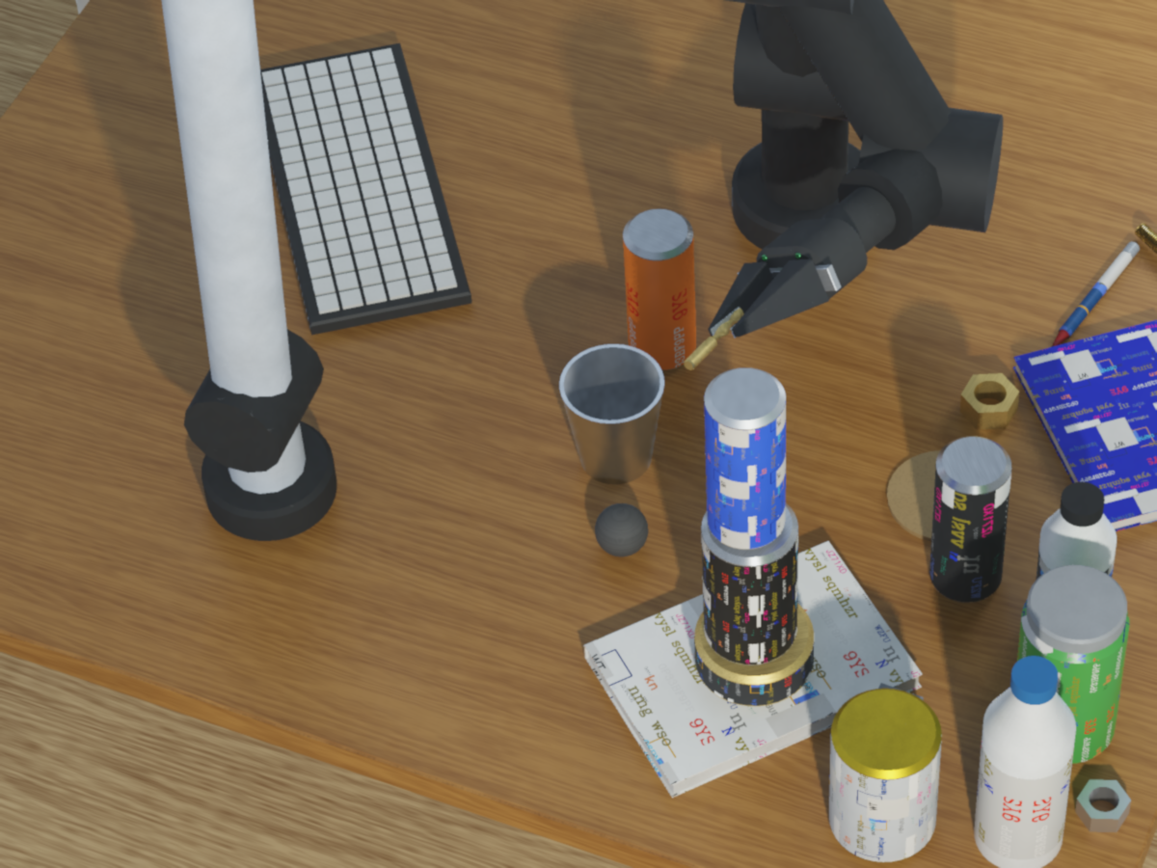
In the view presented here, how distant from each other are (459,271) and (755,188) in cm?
24.7

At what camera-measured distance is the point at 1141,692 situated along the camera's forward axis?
2339mm

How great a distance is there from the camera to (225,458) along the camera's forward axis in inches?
94.81

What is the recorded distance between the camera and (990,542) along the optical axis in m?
2.344

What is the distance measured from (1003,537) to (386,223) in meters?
0.598

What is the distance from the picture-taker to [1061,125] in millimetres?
2709

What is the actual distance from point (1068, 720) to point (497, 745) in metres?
0.422

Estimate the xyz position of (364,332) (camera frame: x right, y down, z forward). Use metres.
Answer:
(-0.169, -0.081, 2.597)

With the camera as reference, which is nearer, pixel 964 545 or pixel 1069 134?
pixel 964 545

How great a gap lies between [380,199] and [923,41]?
489 mm

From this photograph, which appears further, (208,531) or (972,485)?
(208,531)

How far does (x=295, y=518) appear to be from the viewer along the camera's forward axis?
244.8cm

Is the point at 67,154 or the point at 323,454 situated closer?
the point at 323,454

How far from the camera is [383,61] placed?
2.772 metres

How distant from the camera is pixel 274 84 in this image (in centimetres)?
276.1

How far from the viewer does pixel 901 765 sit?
85.70 inches

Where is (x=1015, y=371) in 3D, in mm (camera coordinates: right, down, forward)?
(338, -48, 2538)

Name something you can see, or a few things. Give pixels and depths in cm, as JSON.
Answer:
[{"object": "keyboard", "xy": [360, 190], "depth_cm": 267.9}, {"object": "jar", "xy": [1080, 646], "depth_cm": 219.5}]
